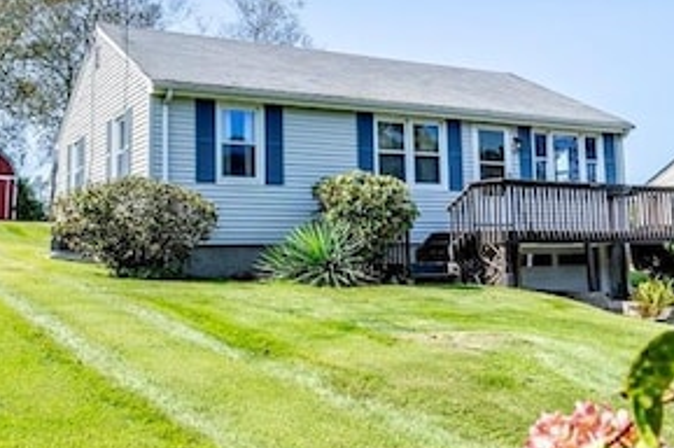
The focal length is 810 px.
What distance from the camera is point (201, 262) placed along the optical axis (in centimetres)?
1230

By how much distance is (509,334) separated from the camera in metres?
7.33

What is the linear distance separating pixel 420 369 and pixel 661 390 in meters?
5.02

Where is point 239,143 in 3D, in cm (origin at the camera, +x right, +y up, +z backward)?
(-159, 132, -1299)

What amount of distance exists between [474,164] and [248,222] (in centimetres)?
461

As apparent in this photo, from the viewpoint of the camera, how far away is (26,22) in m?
24.6

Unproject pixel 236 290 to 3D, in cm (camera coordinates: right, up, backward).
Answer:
(-122, -79, -983)

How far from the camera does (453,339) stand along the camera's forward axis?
22.9 feet

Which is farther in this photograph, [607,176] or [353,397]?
[607,176]

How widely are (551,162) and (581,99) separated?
270cm

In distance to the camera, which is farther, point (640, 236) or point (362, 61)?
point (362, 61)

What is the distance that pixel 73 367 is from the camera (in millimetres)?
5250

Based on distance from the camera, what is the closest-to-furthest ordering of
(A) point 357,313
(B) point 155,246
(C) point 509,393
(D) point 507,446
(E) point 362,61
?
(D) point 507,446
(C) point 509,393
(A) point 357,313
(B) point 155,246
(E) point 362,61

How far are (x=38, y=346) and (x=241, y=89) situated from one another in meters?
7.54

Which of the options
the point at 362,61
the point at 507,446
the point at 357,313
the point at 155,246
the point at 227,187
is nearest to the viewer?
the point at 507,446

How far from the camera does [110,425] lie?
13.8 ft

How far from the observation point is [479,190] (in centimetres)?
1286

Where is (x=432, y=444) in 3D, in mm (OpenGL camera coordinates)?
(485, -1116, -4248)

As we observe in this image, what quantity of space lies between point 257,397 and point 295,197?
8.56 m

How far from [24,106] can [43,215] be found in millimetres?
3797

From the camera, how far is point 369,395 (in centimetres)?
507

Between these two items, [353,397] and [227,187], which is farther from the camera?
[227,187]

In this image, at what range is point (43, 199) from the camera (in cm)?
2655
